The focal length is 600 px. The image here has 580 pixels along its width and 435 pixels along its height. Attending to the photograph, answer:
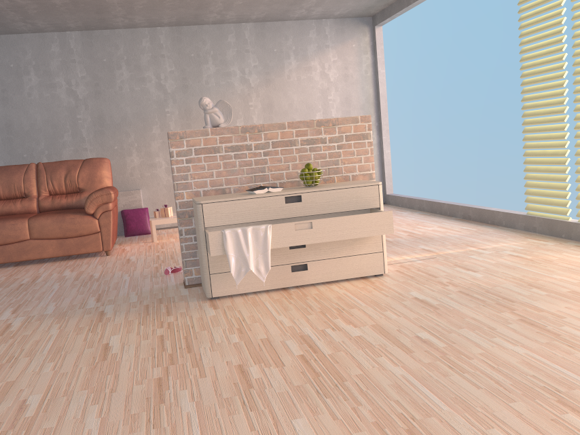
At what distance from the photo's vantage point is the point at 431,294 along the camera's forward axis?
133 inches

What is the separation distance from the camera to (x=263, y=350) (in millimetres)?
2668

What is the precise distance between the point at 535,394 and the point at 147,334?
6.16 ft

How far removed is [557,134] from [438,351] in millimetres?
2871

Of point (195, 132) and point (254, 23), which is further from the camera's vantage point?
point (254, 23)

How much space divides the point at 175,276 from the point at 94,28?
4011mm

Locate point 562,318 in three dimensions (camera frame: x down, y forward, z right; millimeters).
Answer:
(461, 2747, 1239)

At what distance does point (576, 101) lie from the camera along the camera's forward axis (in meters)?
4.39

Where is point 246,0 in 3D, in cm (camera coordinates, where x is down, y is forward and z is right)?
(-231, 646, -47)

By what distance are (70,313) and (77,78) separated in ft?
14.4

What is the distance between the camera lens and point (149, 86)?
7.41 meters

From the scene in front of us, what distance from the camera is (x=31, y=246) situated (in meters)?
5.64

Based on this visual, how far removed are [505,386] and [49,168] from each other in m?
5.49

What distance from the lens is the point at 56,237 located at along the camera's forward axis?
5667mm

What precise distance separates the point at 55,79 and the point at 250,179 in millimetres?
4195

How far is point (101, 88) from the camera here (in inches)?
287

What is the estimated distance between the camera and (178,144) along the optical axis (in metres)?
3.98

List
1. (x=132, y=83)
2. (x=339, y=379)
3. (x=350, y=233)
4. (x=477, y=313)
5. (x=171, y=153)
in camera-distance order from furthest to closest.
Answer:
(x=132, y=83)
(x=171, y=153)
(x=350, y=233)
(x=477, y=313)
(x=339, y=379)

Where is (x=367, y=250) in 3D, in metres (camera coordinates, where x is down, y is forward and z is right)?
(0.21, 3.86, 0.50)

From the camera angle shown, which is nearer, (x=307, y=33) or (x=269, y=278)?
(x=269, y=278)

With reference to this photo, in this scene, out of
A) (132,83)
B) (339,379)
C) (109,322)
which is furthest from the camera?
(132,83)

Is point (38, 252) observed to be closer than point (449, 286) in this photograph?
No

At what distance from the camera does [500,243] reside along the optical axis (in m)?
4.66
